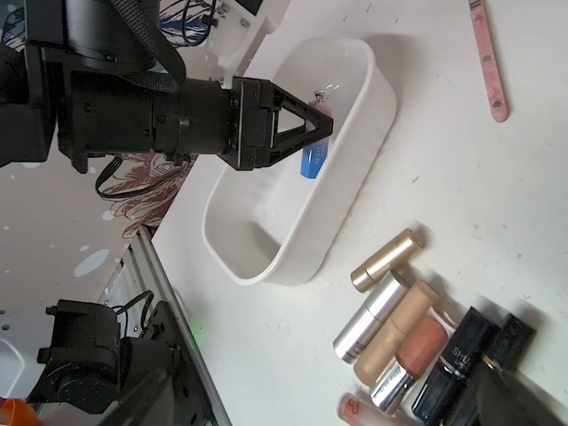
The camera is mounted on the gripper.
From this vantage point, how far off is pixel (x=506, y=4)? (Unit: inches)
Estimated at 11.8 in.
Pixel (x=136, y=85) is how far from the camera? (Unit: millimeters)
255 mm or so.
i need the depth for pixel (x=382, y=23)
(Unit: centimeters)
Roughly 41.8 cm from the viewpoint.
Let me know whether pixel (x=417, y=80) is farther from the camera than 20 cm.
Yes
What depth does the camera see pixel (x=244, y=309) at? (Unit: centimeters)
It's about 43.6 cm away.
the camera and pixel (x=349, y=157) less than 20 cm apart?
No
